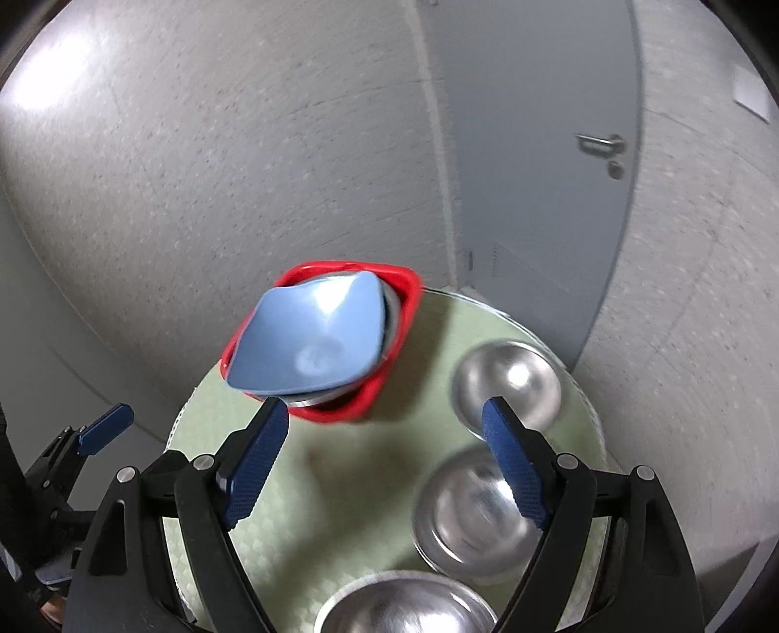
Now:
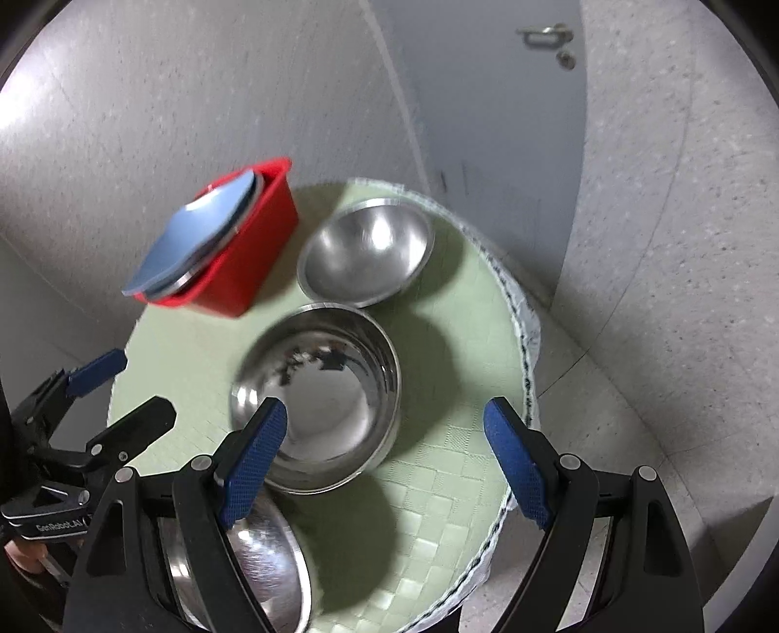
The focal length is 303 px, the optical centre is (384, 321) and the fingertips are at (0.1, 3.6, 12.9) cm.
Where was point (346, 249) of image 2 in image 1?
[484, 382]
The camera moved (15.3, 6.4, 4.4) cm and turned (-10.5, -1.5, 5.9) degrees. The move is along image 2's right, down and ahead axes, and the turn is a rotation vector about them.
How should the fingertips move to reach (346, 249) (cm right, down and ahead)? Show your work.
Same point in image 1: (484, 382)
Lens distortion: small
With the camera's turn undone = (484, 382) rotated by (10.5, 1.5, -5.9) degrees = (494, 315)
Disparity in x = 494 - 346 = 148 px
Pixels from centre = 494 - 384 = 110 px
Depth = (focal length * move right - pixels from centre * move ahead) / disparity = (303 * 15.3 - 110 * 4.4) / 148 = (4635.9 - 484) / 148 = 4151.9 / 148 = 28.1 cm
Right of the camera ≈ -3.6 cm
Down from the camera ≈ -6.9 cm
From the fingertips = (right, down, depth) - fingertips = (-3.6, -6.9, 28.1) - (0.1, 3.6, 12.9) = (-3.7, -10.5, 15.2) cm
Between the fingers? no
